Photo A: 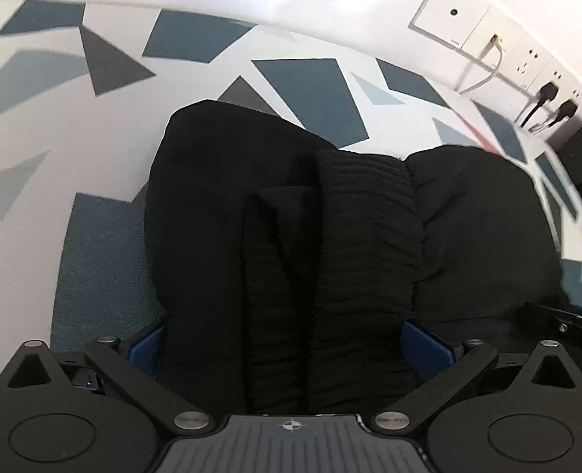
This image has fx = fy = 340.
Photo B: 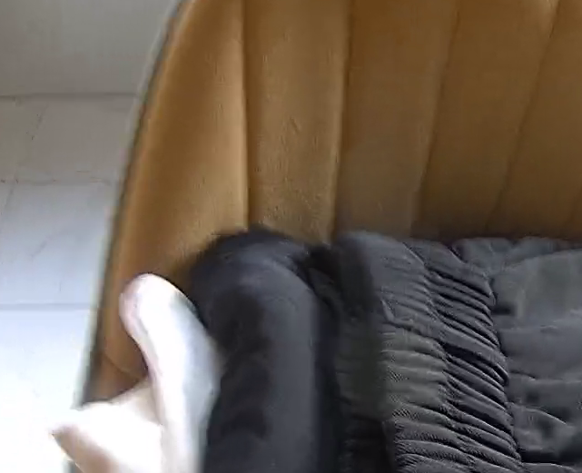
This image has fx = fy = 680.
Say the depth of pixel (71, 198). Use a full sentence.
Pixel (71, 198) appears at a camera distance of 122.9 cm.
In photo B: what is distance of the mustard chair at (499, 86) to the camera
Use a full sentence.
Along the camera's viewing axis, the mustard chair at (499, 86) is 31.9 cm out.
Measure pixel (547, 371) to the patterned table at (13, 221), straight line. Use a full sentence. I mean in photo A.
The real-world distance between pixel (547, 371) and the patterned table at (13, 221) is approximately 24.8 cm.
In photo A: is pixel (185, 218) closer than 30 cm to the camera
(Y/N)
Y
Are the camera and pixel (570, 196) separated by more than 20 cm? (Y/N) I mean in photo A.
Y
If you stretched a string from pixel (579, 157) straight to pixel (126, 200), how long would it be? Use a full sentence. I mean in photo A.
The vector from pixel (579, 157) to pixel (126, 200) has a length of 76.6 cm.
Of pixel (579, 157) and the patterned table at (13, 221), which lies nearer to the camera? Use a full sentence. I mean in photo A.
From the camera's viewpoint, the closer of pixel (579, 157) and the patterned table at (13, 221) is the patterned table at (13, 221).
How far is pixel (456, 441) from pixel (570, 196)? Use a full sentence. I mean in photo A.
Between pixel (456, 441) and pixel (570, 196), the distance is 64.9 cm.
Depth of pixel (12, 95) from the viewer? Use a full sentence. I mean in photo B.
The estimated depth of pixel (12, 95) from the camera is 147.5 cm.
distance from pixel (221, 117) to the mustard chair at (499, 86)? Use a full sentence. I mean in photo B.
The vector from pixel (221, 117) to the mustard chair at (499, 86) has a length of 13.4 cm.
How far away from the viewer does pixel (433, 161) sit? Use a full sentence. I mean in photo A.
Along the camera's viewing axis, pixel (433, 161) is 20.8 cm out.
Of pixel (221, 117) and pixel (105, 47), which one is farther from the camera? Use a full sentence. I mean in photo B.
Of the pair pixel (105, 47) and pixel (221, 117), the one farther out is pixel (105, 47).
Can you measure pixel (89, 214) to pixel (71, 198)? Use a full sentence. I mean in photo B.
Measured point to point, pixel (89, 214) and pixel (71, 198) are 5.9 cm apart.
